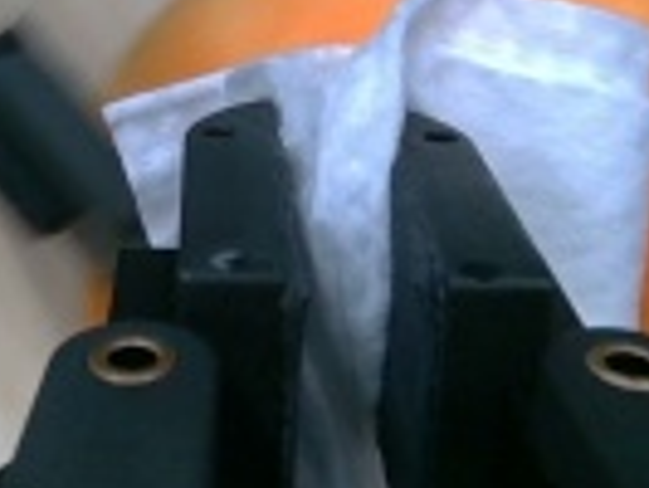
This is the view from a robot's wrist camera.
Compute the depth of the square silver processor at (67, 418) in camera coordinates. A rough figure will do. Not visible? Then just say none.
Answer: none
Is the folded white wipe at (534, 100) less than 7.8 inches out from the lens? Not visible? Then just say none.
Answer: Yes
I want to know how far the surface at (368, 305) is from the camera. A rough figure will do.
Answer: About 4 inches
